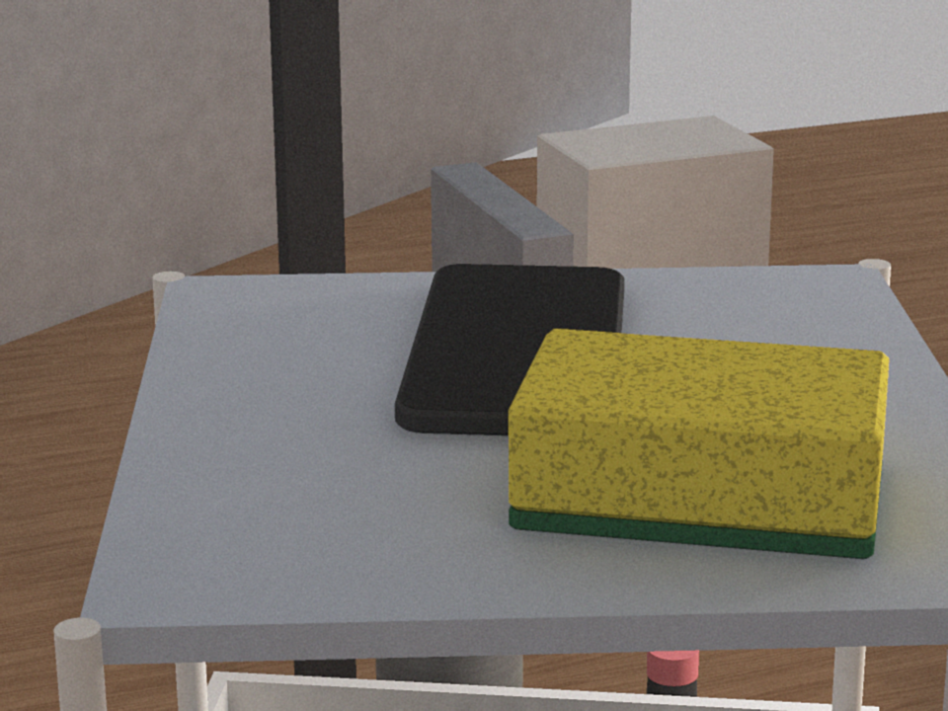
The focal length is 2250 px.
Give the depth of point (300, 61) relative to the camera.
284 centimetres
Is the phone near (494, 339) nearer the camera than the sponge near (700, 442), or is it the reverse?
the sponge
Judging by depth only, is point (432, 674) nearer to the viewer than point (739, 610)?
nope
In terms of distance from the camera, does point (301, 671) exceed point (936, 555)?
yep
From where this photo was taken, how far away is point (503, 251)?
343 centimetres
Depth of point (157, 137) from the viewer?
505 centimetres
